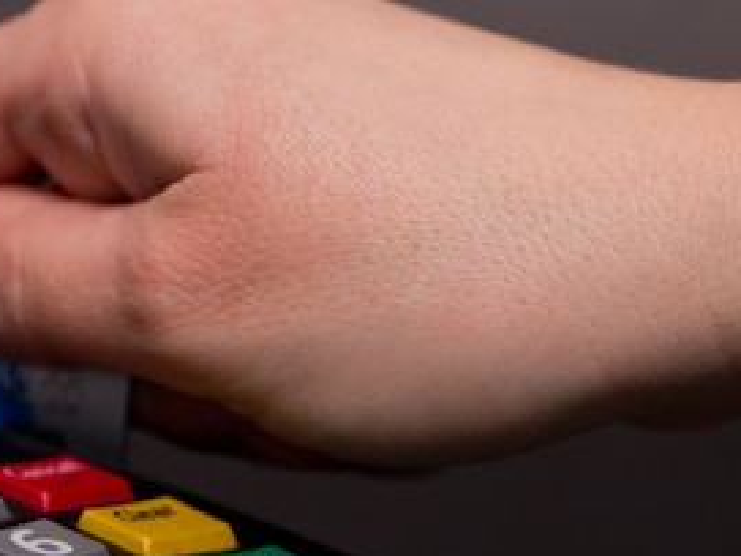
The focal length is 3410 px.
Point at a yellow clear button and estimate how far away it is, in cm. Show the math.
Position in the image: (156, 530)
Edges: (77, 521), (235, 541)
Apparent size = sqrt((235 - 77)^2 + (541 - 521)^2) = 159 px
Actual size ≈ 2.0 cm
Depth = focal length * actual size / apparent size = 3410 * 2.0 / 159 = 42.9 cm
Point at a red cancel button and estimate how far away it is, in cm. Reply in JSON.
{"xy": [55, 483], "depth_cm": 43.9}
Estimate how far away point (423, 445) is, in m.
0.453
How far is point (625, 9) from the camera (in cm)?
63.2
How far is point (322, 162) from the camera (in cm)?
44.4
